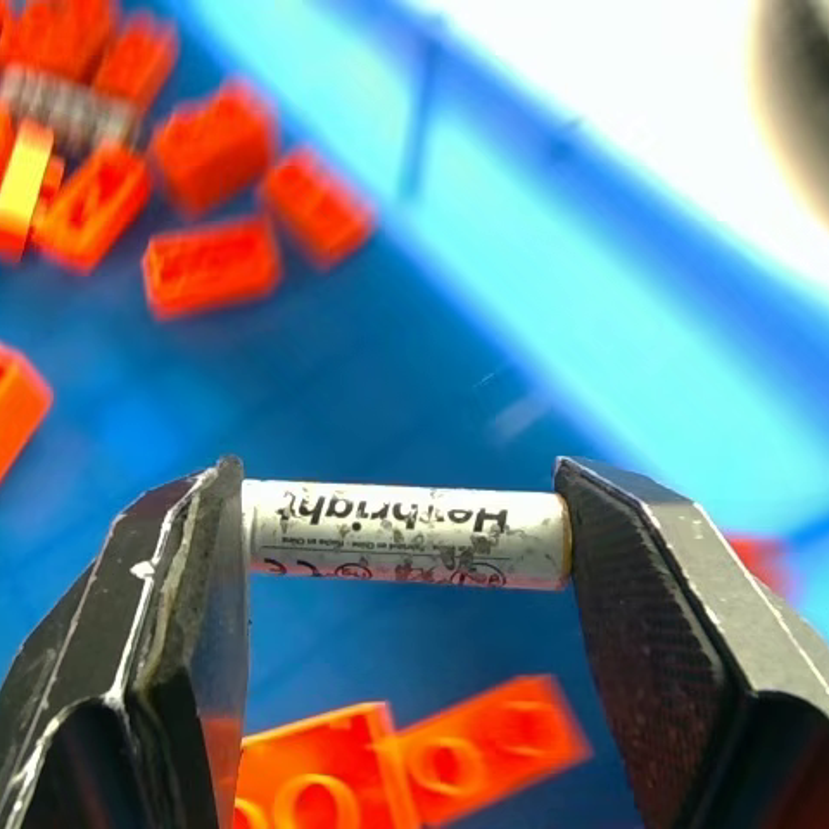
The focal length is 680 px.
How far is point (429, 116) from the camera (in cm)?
14.9
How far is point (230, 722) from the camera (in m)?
0.07
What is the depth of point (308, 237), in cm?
17.8
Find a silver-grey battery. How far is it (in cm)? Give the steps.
Position in the image: (339, 531)
Opposite edges: (404, 581), (408, 488)
Apparent size = √((408 - 404)² + (581 - 488)²) = 93 px
True size ≈ 1.4 cm
Depth = focal length · true size / apparent size = 680 · 1.4 / 93 = 10.2 cm
